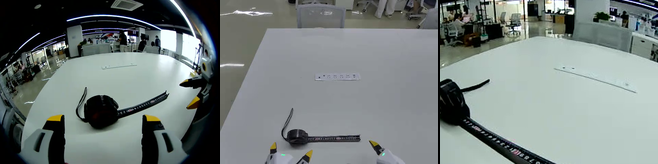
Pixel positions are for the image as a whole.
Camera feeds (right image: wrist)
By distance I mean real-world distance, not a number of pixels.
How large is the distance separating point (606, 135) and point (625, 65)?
0.524 m

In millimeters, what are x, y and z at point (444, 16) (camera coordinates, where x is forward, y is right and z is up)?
(4912, -3842, 2787)

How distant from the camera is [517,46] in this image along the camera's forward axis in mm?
898

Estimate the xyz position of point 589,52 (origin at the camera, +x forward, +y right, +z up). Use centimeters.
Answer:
(84.3, 22.4, 16.3)

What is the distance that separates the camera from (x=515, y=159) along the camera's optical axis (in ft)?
0.700

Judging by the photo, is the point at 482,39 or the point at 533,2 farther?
the point at 533,2

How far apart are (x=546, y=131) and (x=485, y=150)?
115 mm

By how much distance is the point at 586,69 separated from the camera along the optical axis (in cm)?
58.9

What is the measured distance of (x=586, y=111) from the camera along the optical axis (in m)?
0.349

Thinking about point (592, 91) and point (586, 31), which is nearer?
point (592, 91)

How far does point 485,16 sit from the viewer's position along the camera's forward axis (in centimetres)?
535.1

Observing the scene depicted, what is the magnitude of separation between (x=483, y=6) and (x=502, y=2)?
753 mm

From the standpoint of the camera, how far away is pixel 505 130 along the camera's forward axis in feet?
0.916

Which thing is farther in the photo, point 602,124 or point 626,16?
point 626,16

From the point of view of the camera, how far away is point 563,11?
19.194 feet

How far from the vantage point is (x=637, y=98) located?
423 mm

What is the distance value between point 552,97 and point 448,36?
539.0 cm
